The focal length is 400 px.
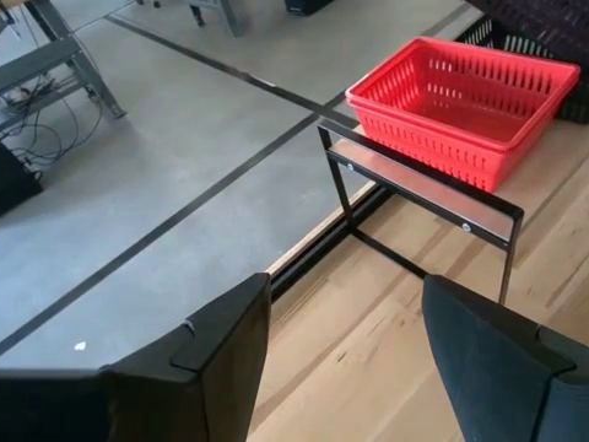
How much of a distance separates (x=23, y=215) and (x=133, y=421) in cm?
276.2

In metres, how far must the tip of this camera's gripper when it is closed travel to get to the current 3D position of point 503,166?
0.251

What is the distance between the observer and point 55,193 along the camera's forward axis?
2.415 meters

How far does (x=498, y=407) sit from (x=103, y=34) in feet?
15.332

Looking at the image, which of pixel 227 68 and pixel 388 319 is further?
pixel 227 68

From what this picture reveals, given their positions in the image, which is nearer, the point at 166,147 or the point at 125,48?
the point at 166,147

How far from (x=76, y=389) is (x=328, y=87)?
2.542 meters

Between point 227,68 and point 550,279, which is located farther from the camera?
point 227,68

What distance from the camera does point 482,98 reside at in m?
0.397

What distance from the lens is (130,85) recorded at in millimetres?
3158

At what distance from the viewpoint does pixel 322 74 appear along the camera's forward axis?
8.367ft

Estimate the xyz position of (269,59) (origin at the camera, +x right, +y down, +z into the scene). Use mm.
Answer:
(-177, -1161, 2878)

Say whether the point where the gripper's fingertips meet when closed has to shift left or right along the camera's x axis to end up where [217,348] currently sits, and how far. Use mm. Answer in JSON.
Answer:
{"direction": "left", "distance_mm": 29}

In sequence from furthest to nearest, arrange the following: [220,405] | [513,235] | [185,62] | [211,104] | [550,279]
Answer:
[185,62], [211,104], [550,279], [513,235], [220,405]

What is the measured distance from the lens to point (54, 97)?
114.54 inches

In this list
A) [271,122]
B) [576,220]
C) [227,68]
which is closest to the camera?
[576,220]

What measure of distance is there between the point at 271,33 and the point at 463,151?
3196 mm

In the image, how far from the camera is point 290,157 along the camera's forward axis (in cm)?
206.1

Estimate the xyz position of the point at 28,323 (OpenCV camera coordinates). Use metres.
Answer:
(-1.139, 0.441, 1.758)

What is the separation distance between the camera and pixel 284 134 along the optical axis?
2217 millimetres

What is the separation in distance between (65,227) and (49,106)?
156.9cm

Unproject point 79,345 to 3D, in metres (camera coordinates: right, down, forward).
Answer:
(-0.850, 0.494, 1.609)

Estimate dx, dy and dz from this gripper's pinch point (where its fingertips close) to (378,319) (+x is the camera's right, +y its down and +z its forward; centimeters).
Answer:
(7.6, 8.9, 32.3)

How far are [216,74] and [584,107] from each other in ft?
9.502

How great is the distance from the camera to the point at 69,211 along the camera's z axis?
2250mm

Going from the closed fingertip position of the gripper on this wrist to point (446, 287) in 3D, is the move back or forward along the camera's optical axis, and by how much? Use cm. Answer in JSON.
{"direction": "back", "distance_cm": 1.7}

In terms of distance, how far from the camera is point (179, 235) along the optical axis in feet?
6.190
